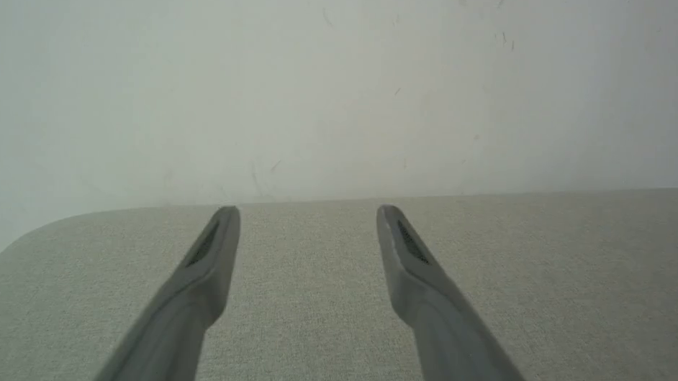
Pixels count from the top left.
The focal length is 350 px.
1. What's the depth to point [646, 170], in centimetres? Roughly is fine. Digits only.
72
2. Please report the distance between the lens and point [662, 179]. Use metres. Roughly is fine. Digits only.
0.74
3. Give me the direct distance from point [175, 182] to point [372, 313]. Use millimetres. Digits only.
448
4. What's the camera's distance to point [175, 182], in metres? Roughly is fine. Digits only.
0.60
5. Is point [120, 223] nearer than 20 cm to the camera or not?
No
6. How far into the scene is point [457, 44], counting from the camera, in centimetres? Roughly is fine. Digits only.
55
